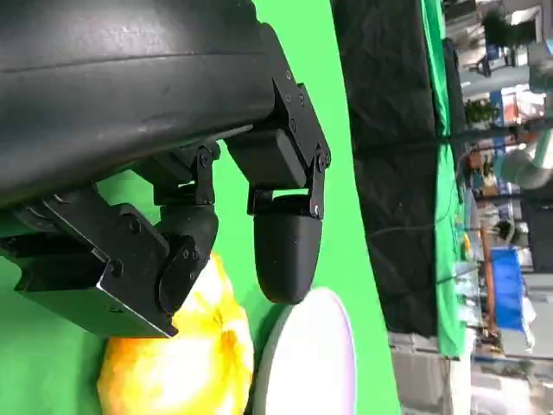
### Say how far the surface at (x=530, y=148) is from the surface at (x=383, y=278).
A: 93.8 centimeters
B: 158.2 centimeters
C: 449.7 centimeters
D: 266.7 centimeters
A

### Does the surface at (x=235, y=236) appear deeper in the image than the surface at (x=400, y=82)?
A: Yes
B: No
B

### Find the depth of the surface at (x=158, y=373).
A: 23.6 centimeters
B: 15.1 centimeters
B

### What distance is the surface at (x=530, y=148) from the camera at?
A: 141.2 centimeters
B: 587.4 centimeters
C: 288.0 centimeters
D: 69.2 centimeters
A

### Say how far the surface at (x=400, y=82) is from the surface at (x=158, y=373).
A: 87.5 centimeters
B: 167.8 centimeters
A

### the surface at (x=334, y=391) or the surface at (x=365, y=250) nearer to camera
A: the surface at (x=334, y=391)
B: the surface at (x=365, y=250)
A

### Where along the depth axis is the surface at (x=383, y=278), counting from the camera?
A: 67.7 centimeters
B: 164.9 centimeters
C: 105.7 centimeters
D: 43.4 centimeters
C

